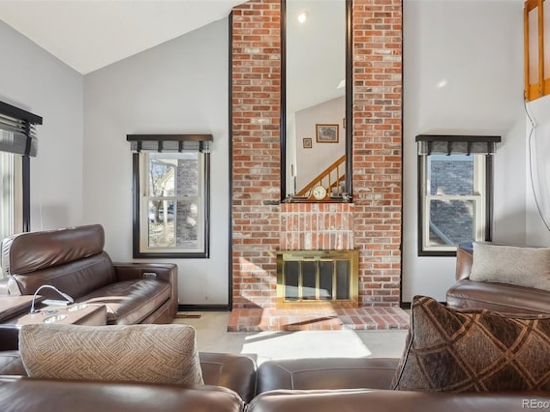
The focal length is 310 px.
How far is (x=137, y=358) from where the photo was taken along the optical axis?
2.62ft

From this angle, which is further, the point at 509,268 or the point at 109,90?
the point at 109,90

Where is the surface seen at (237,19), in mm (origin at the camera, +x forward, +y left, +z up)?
(3320, 399, 1993)

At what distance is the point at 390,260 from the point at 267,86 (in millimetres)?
2335

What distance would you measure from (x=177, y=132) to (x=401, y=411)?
332 cm

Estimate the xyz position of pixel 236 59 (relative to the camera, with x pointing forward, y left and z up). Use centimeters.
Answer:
(334, 41, 158)

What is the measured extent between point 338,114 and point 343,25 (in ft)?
3.24

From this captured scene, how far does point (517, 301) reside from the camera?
2361 millimetres

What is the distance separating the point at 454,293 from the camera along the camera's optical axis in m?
2.64

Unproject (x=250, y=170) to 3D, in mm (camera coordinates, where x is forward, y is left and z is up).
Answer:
(3369, 268, 384)

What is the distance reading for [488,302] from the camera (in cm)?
246

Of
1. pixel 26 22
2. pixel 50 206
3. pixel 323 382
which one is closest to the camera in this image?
pixel 323 382

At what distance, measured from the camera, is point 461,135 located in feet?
11.3

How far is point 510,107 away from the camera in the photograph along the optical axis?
3.50m

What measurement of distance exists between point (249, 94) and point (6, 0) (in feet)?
6.59

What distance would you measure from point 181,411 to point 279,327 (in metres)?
2.43

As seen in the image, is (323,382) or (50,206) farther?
(50,206)

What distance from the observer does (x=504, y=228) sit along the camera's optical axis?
3.53m

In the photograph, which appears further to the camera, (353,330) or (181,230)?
(181,230)

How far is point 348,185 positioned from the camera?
3500 mm

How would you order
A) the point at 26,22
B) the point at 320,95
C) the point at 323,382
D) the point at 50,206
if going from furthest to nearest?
1. the point at 320,95
2. the point at 50,206
3. the point at 26,22
4. the point at 323,382

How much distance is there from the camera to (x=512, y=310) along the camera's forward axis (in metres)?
2.34

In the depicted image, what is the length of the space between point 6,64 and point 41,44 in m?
0.48
